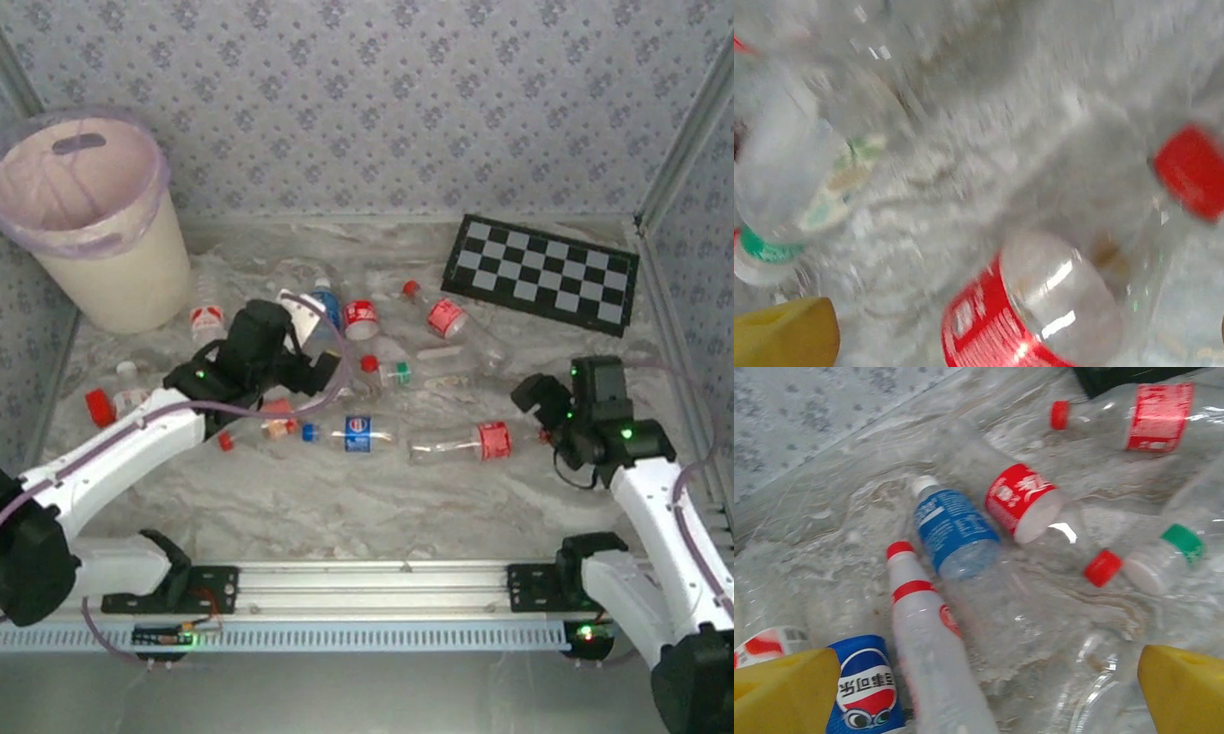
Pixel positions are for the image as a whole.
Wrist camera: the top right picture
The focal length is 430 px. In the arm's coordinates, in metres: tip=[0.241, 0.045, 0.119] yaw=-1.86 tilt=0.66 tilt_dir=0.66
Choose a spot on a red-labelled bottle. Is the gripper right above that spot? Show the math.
Red-labelled bottle: at (1031, 335)
Where the gripper would land: (1162, 218)
Gap right in the picture ≈ -0.029 m
Gap up in the picture ≈ -0.032 m
Picture right, in the arm's axes = (cos(yaw), sin(yaw)) = (cos(-1.86), sin(-1.86)) = (-0.285, -0.958)
Picture up, in the arm's axes = (-sin(yaw), cos(yaw)) = (0.958, -0.285)
Move = gap right × picture right + gap up × picture up = -0.029 × (-0.285, -0.958) + (-0.032) × (0.958, -0.285) = (-0.022, 0.037) m
Target = tip + move = (0.241, 0.045) + (-0.022, 0.037) = (0.219, 0.082) m
Distance to move = √((-0.022)² + 0.037²) = 0.043 m
Lined up (within 0.02 m)? 0.043 ≥ 0.02, so no
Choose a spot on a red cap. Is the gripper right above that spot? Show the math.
Red cap: at (1203, 173)
Where the gripper would land: (1162, 218)
Gap right in the picture ≈ 0.023 m
Gap up in the picture ≈ 0.026 m
Picture right, in the arm's axes = (cos(yaw), sin(yaw)) = (cos(-1.86), sin(-1.86)) = (-0.285, -0.958)
Picture up, in the arm's axes = (-sin(yaw), cos(yaw)) = (0.958, -0.285)
Move = gap right × picture right + gap up × picture up = 0.023 × (-0.285, -0.958) + 0.026 × (0.958, -0.285) = (0.018, -0.029) m
Target = tip + move = (0.241, 0.045) + (0.018, -0.029) = (0.259, 0.016) m
Distance to move = √(0.018² + (-0.029)²) = 0.034 m
Lined up (within 0.02 m)? 0.034 ≥ 0.02, so no
